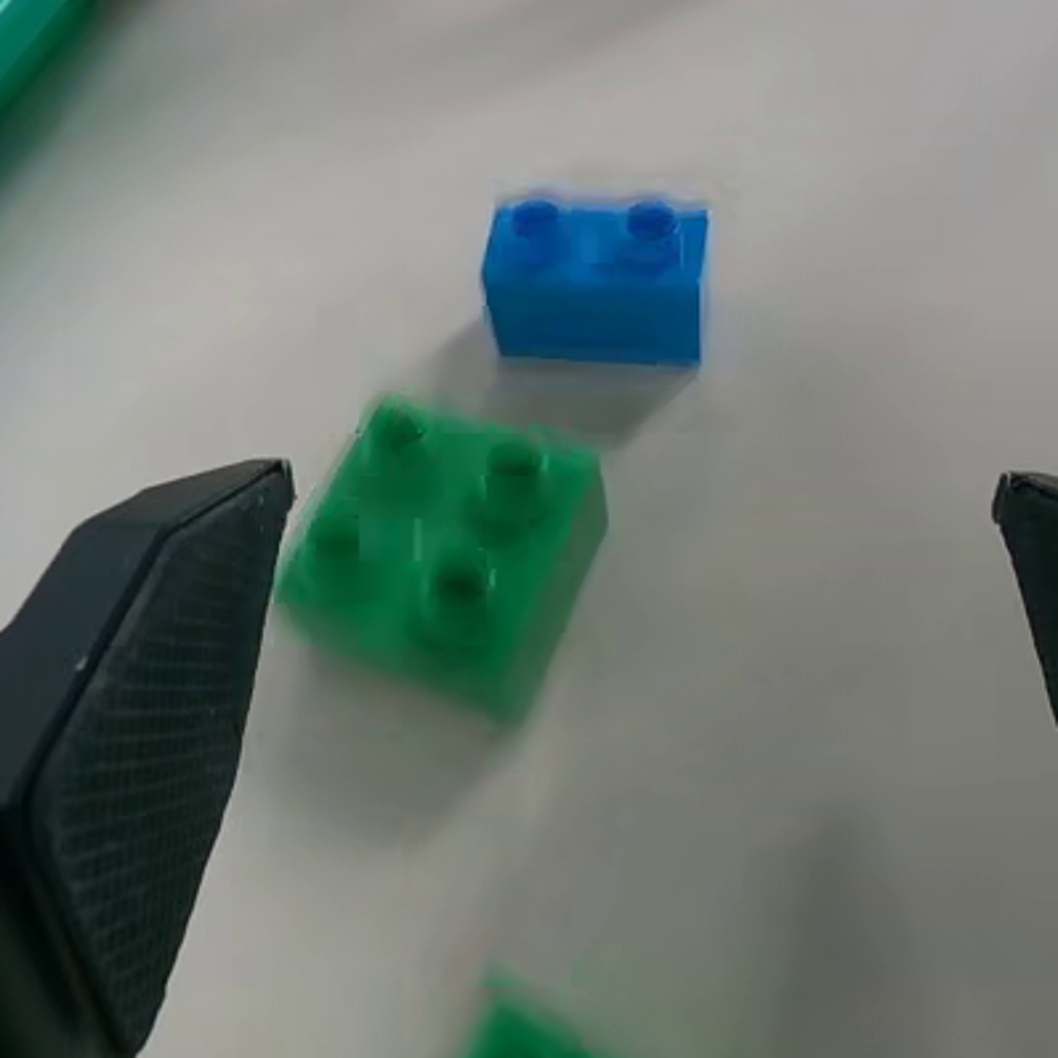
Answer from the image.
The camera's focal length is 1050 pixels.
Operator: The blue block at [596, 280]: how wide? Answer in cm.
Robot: The blue block at [596, 280] has a width of 3.2 cm.
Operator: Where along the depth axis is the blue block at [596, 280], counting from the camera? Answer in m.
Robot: The camera sees the blue block at [596, 280] at a depth of 0.150 m.
